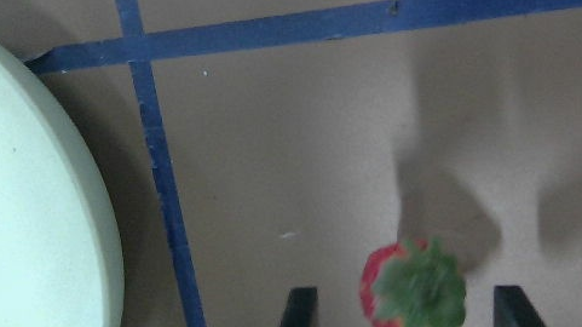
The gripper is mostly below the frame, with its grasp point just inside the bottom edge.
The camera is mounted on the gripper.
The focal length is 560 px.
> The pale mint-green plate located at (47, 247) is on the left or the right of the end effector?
Left.
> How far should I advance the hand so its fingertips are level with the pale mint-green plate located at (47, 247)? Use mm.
Roughly 78 millimetres.
